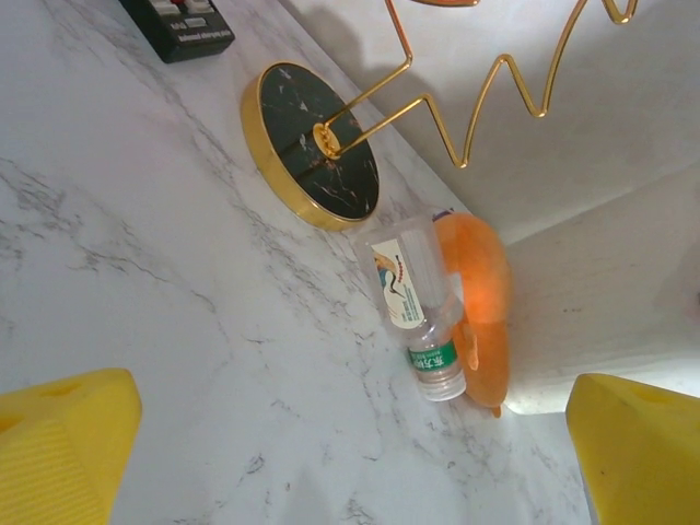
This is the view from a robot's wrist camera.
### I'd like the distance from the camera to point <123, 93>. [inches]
~10.0in

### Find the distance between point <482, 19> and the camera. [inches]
~17.7in

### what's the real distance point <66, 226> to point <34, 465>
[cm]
~17.0cm

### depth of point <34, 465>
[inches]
~2.6in

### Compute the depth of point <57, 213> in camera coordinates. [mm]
~202mm

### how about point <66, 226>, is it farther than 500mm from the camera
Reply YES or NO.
NO

